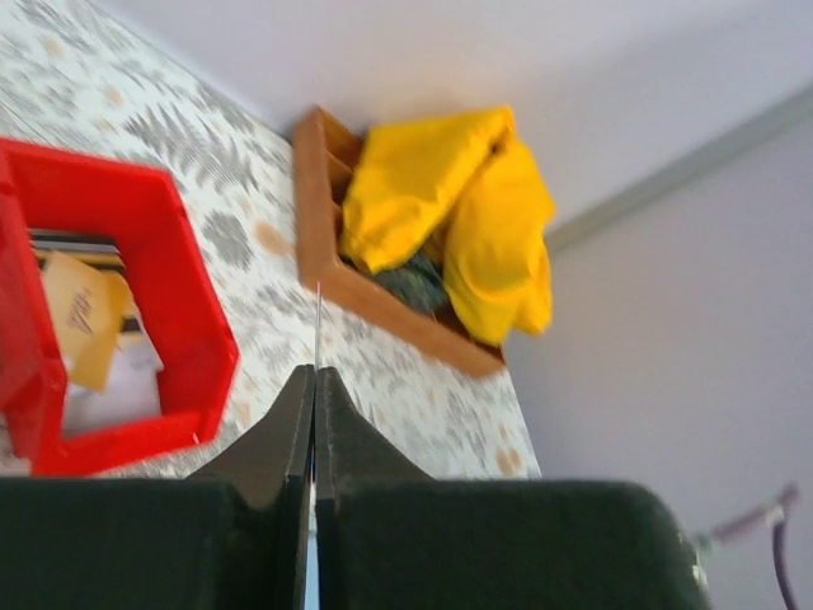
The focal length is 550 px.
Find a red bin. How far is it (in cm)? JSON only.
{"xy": [59, 189], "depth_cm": 32.5}
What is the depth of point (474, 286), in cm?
62.1
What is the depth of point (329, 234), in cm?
55.8
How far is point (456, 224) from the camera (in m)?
0.618
